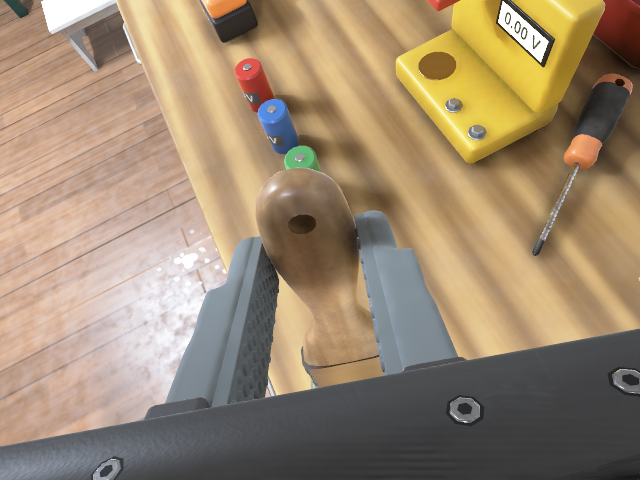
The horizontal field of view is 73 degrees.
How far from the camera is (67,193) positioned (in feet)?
5.46

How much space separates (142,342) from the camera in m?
1.36

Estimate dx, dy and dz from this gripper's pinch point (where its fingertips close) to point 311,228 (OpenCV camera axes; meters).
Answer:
(-0.001, -0.007, -0.022)

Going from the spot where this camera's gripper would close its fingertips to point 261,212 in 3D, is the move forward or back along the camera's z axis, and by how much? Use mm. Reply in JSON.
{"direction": "back", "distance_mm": 28}

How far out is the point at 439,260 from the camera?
40.7cm

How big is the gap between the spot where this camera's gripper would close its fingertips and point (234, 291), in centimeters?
4.2

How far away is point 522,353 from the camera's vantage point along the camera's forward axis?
0.06m

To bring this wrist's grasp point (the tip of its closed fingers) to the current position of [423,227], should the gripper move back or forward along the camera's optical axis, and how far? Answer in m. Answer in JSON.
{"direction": "forward", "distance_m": 0.271}

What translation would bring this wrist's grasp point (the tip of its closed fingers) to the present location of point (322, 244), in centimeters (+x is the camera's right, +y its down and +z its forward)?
(0.2, -0.2, -1.6)

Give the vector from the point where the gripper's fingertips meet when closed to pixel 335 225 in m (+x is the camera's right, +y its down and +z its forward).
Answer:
(0.006, -0.008, -0.022)

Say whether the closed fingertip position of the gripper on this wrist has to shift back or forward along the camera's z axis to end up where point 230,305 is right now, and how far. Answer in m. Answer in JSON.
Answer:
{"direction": "back", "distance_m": 0.039}

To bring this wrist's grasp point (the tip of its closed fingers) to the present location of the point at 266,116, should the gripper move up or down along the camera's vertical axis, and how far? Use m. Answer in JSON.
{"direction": "up", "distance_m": 0.129}

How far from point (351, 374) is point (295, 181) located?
0.15m

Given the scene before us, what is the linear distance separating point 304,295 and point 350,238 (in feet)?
0.12

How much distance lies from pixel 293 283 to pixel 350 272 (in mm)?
21

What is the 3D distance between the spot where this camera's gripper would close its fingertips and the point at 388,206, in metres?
0.30

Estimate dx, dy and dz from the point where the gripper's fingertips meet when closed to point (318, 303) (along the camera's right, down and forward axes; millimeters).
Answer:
(1, 22, 16)

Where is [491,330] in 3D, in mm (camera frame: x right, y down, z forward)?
(149, 79, 374)

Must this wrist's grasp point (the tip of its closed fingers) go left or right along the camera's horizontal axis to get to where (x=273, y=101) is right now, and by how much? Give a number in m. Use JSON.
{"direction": "left", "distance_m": 0.047}

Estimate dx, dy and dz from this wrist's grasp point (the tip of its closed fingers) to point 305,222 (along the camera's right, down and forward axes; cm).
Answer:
(-0.3, -0.9, -1.9)
